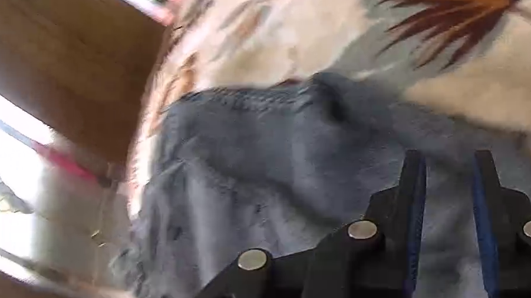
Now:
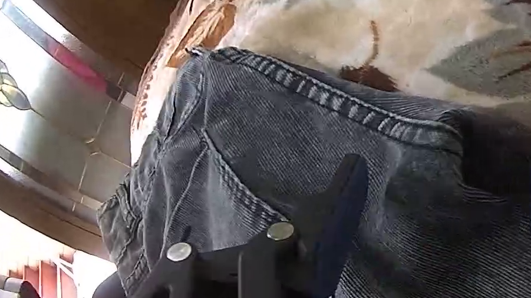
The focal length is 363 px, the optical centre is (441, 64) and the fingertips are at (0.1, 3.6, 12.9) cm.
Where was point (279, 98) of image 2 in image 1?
[226, 113]
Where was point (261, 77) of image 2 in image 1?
[213, 103]
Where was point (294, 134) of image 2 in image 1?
[238, 133]
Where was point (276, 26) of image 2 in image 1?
[224, 73]
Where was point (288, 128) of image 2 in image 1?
[234, 131]
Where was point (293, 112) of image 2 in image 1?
[238, 121]
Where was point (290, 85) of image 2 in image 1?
[232, 104]
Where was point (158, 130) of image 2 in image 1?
[148, 177]
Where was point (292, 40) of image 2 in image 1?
[237, 80]
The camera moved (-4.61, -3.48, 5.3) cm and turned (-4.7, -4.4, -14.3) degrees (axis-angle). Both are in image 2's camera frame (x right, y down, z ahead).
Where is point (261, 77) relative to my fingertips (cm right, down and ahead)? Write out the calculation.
Same point in image 1: (213, 103)
Lens distortion: too large to triangulate
Depth ≈ 16.4 cm
Right of the camera ≈ -8.9 cm
Down from the camera ≈ 0.7 cm
Offset = (right, down, depth) - fingertips = (-8.9, 0.7, 16.4) - (0.1, 3.6, 12.9) = (-9.0, -2.9, 3.5) cm
Would closing now pinch that exact spot? no
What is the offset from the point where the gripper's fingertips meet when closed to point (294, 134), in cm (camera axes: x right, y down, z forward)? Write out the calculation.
Same point in image 1: (238, 133)
Lens distortion: large, but it mostly cancels out here
With the camera's turn undone = (238, 133) rotated by (4.7, 4.4, 14.3) degrees = (268, 54)
Parallax in y = 54 - 134 = -80 px
Pixels from centre = 54 - 64 = -10 px
Depth = (focal length · move down - pixels from centre · move ahead) / parallax = (363 · (-3.48) - (-10) · 5.3) / (-80) = (-1263.24 - (-53)) / (-80) = -1210.24 / (-80) = 15.1 cm
Right of the camera ≈ -6.6 cm
Down from the camera ≈ 3.2 cm
Offset = (right, down, depth) - fingertips = (-6.6, 3.2, 15.1) - (0.1, 3.6, 12.9) = (-6.7, -0.4, 2.2) cm
Would closing now pinch that exact spot? no
